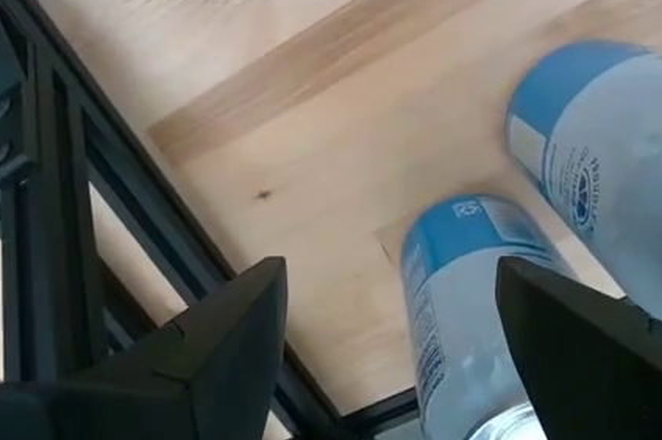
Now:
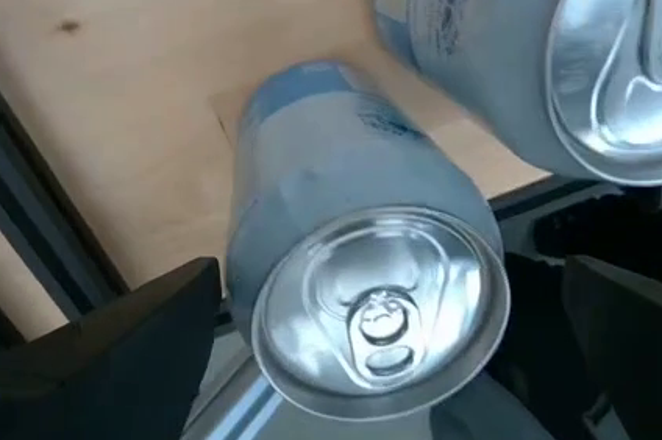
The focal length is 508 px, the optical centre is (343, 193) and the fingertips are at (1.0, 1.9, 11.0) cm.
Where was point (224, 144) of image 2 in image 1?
[389, 266]
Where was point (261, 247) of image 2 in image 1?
[451, 416]
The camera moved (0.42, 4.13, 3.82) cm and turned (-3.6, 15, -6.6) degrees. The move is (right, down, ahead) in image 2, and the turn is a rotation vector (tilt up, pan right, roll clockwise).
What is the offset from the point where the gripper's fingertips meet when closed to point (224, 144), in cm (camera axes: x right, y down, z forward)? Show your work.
Same point in image 1: (389, 266)
Lens distortion: small
With the camera's turn undone = (389, 266) rotated by (3.6, -15, 6.6) degrees = (248, 231)
Parallax in y = 231 - 144 = 87 px
Pixels from centre = 231 - 193 = 38 px
Depth = (focal length × move down - pixels from centre × move ahead) / parallax = (508 × 4.13 - 38 × 3.82) / 87 = (2098.04 - 145.16) / 87 = 1952.88 / 87 = 22.4 cm
Right of the camera = (x - centre x) × depth / focal length = (224 - 343) × 22.4 / 508 = -5.2 cm
Down from the camera = (y - centre y) × depth / focal length = (144 - 193) × 22.4 / 508 = -2.2 cm
Offset = (right, down, depth) - fingertips = (-5.2, -2.2, 22.4) - (1.0, 1.9, 11.0) = (-6.2, -4.1, 11.4) cm
Between the fingers? no
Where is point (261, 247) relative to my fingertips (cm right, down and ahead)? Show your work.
Same point in image 1: (451, 416)
Lens distortion: small
With the camera's turn undone = (451, 416) rotated by (3.6, -15, 6.6) degrees = (292, 379)
Parallax in y = 379 - 247 = 132 px
Pixels from centre = 379 - 193 = 186 px
Depth = (focal length × move down - pixels from centre × move ahead) / parallax = (508 × 4.13 - 186 × 3.82) / 132 = (2098.04 - 710.52) / 132 = 1387.52 / 132 = 10.5 cm
Right of the camera = (x - centre x) × depth / focal length = (261 - 343) × 10.5 / 508 = -1.7 cm
Down from the camera = (y - centre y) × depth / focal length = (247 - 193) × 10.5 / 508 = 1.1 cm
Offset = (right, down, depth) - fingertips = (-1.7, 1.1, 10.5) - (1.0, 1.9, 11.0) = (-2.7, -0.8, -0.5) cm
Between the fingers? maybe
